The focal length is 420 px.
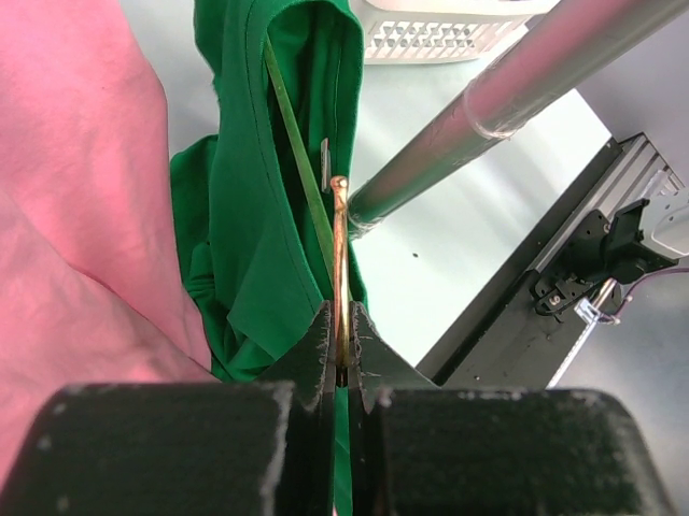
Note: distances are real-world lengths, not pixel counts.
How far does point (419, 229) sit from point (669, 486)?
1.760ft

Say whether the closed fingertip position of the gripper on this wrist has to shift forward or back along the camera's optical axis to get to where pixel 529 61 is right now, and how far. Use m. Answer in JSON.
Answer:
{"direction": "back", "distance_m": 0.031}

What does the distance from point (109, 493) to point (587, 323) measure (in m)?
0.708

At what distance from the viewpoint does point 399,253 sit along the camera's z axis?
55.1 cm

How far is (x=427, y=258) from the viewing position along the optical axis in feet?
1.850

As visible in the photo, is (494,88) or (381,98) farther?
(381,98)

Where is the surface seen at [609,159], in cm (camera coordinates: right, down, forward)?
(45.8, -17.9, 73.0)

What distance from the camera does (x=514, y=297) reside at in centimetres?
59.3

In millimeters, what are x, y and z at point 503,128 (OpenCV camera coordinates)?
(52, -44, 140)

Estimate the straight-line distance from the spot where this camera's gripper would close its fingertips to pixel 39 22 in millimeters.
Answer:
215

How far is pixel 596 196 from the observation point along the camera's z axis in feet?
2.265

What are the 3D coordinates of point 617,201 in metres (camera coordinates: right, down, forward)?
(0.454, -0.101, 0.703)

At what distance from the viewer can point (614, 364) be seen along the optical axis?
0.632 metres

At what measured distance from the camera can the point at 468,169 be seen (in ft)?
2.023

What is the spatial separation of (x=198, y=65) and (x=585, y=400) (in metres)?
0.576

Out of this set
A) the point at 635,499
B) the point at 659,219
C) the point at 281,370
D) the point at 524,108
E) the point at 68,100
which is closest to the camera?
the point at 635,499

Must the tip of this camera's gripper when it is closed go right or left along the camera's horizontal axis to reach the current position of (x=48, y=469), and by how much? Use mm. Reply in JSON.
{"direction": "left", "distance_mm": 20}

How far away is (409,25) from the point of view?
49.0 centimetres

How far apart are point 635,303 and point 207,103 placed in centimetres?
70.5

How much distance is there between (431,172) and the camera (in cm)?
18.1

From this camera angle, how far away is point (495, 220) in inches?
24.19

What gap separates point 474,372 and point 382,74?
431 millimetres

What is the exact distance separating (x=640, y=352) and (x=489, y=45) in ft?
1.732

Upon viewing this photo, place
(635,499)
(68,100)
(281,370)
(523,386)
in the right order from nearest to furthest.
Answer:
(635,499) → (281,370) → (68,100) → (523,386)

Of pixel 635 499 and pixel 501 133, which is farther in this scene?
pixel 501 133

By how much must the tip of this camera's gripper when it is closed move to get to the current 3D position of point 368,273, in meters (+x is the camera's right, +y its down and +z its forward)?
(0.028, -0.002, 0.381)

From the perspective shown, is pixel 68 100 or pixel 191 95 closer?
pixel 68 100
